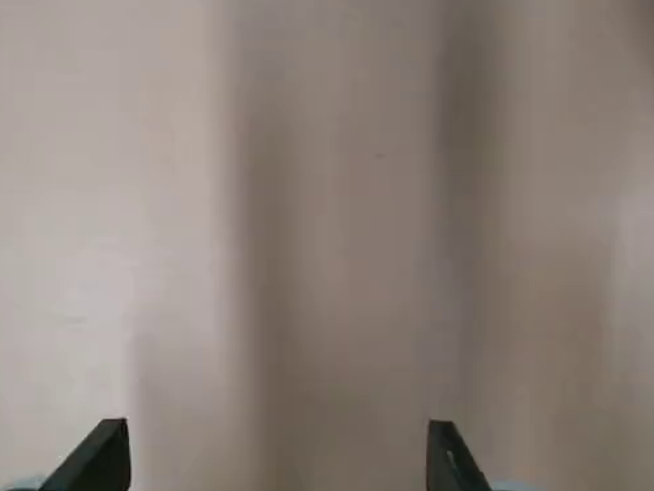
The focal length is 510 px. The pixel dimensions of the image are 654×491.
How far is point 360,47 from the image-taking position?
52.3 cm

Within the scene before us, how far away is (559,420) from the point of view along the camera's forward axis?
64.5 centimetres

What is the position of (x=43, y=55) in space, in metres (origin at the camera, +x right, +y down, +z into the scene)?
(-0.269, -0.181, 0.474)

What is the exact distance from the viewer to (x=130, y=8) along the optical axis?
1.575 feet

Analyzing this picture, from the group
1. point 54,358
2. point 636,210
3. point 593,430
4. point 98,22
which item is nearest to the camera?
point 98,22

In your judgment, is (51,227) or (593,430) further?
(593,430)

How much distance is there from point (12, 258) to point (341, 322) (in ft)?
1.16

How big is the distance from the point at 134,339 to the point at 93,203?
0.492 ft

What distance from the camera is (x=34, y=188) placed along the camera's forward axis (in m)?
0.49

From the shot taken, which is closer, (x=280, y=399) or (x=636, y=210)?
(x=280, y=399)

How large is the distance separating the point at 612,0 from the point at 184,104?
18.50 inches

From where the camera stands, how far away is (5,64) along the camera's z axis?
1.540 feet

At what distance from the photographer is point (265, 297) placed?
0.55m

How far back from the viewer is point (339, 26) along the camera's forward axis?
516 millimetres

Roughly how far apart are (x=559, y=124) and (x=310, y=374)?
396mm

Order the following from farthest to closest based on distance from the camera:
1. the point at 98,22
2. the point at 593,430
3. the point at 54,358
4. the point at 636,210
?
1. the point at 593,430
2. the point at 636,210
3. the point at 54,358
4. the point at 98,22

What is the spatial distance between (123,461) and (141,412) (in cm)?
45.5

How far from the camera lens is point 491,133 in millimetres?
563

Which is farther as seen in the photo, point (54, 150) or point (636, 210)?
point (636, 210)

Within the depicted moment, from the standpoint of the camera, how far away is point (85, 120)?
0.49 metres

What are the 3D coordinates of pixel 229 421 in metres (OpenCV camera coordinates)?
(-0.112, 0.202, 0.568)

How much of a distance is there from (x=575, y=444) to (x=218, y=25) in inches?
26.00

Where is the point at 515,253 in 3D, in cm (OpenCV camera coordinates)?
(21.8, 1.0, 59.3)
